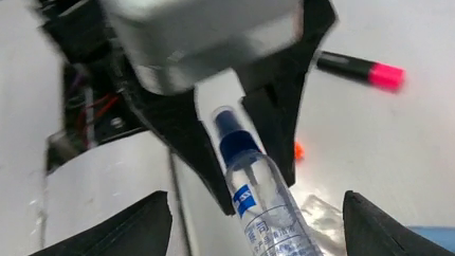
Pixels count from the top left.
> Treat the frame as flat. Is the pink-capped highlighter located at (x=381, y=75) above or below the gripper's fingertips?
above
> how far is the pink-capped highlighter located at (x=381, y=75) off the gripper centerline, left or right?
right: 13 cm
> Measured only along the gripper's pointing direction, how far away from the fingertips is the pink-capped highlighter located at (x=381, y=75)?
approximately 28 cm
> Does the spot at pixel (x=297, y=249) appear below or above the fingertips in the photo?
below
